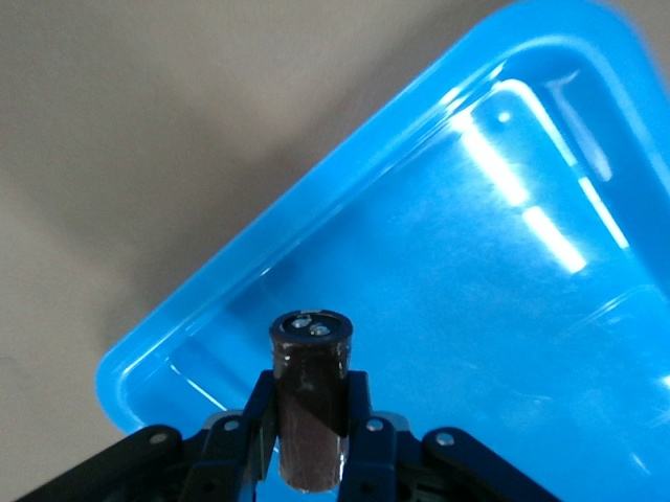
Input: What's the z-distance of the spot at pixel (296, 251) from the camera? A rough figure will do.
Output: 18 cm
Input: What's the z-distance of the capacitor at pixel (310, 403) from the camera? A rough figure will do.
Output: 14 cm
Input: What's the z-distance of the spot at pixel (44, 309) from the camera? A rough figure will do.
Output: 21 cm
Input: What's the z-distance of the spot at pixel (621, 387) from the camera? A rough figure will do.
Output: 20 cm
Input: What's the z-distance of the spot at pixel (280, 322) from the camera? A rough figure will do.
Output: 15 cm
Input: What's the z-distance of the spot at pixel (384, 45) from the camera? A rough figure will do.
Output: 15 cm
